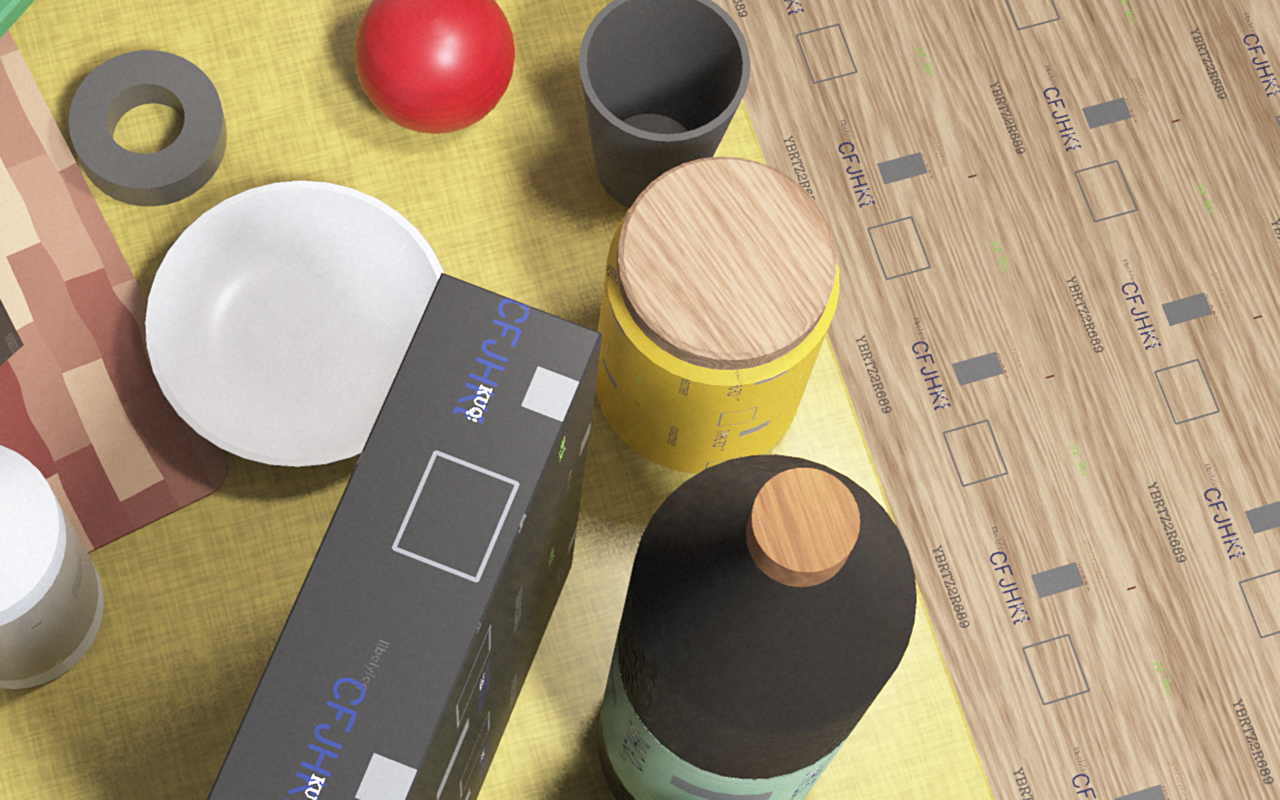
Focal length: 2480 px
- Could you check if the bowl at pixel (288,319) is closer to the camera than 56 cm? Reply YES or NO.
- NO.
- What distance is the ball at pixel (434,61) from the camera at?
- 99.7 cm.
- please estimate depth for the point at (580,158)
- 105.5 cm.
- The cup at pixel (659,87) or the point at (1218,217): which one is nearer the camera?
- The cup at pixel (659,87).
